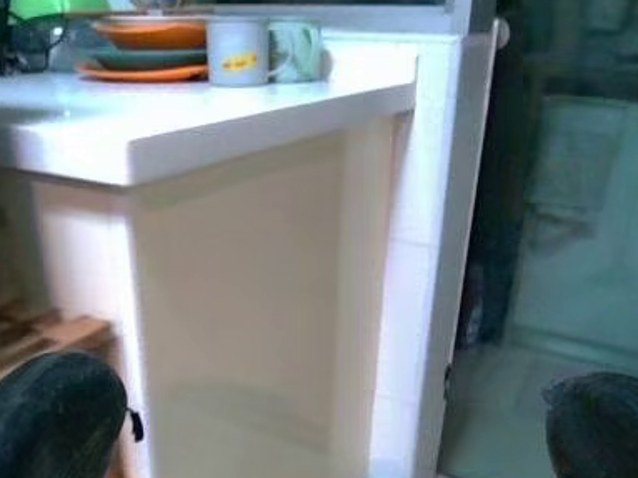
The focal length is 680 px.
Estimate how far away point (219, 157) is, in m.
0.595
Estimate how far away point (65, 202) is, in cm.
57.2
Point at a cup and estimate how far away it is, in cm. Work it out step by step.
Pixel: (295, 40)
Edges: (271, 51), (323, 49)
Size in pixels = sqrt((323 - 271)**2 + (51 - 49)**2) = 52 px
Real size ~ 6.7 cm
Distance = focal length * real size / size in pixels = 680 * 6.7 / 52 = 87.6 cm
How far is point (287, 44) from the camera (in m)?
0.859
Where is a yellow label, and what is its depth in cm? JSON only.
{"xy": [237, 62], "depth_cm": 84.3}
